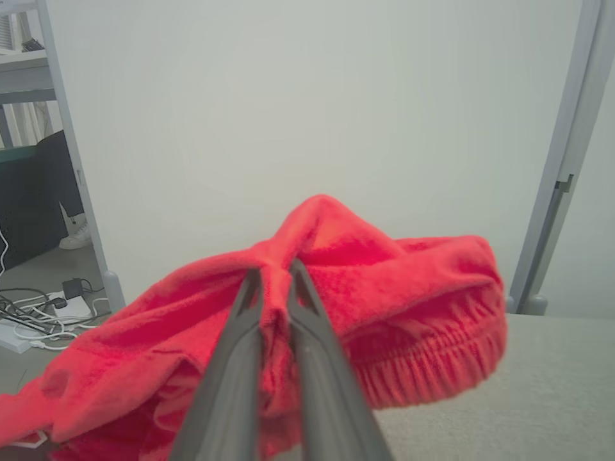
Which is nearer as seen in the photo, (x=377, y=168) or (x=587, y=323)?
(x=587, y=323)

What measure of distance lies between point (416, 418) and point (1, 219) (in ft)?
5.72

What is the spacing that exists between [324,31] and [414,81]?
0.600ft

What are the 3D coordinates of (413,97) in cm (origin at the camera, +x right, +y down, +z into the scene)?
(19.2, -24.1, 59.6)

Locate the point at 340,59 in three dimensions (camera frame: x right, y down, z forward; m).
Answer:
(0.059, -0.309, 0.585)

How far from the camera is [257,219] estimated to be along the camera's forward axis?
0.71 metres

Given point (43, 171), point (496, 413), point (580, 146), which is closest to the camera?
point (496, 413)

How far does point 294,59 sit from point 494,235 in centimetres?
52.6

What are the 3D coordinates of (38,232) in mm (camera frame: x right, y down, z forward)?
(-1337, 9, 1448)

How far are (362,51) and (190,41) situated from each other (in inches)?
12.66

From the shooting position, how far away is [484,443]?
0.24 m

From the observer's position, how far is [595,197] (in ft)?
2.06

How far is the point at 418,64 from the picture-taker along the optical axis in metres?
0.58

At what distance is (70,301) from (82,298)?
0.04 metres

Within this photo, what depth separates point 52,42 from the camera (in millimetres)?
608

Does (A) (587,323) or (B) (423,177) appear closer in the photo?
(A) (587,323)

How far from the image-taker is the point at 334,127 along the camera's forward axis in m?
0.63

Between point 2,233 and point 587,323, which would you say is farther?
point 2,233

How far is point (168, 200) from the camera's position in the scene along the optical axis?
71.0 centimetres

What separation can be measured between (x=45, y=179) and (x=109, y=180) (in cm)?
112.3

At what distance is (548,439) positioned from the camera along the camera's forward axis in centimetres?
24.2

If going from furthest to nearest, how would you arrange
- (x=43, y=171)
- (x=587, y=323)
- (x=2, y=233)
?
(x=43, y=171) → (x=2, y=233) → (x=587, y=323)

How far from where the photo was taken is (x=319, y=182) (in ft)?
2.18
